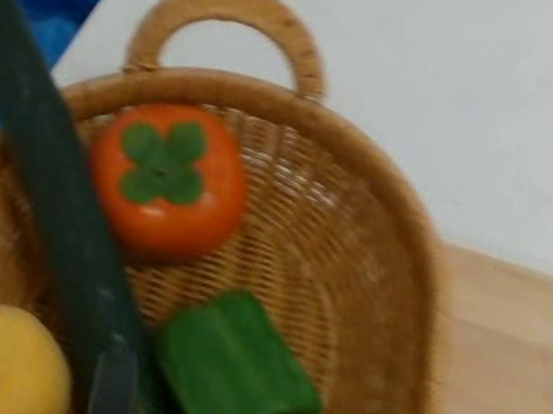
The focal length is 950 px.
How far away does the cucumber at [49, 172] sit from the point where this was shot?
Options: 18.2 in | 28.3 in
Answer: 18.2 in
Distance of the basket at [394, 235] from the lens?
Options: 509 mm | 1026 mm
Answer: 509 mm
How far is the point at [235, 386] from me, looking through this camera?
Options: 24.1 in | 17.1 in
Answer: 17.1 in
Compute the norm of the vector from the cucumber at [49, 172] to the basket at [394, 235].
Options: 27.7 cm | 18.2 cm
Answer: 18.2 cm
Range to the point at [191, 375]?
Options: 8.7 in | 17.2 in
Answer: 17.2 in
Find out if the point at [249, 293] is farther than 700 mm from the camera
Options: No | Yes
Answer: No
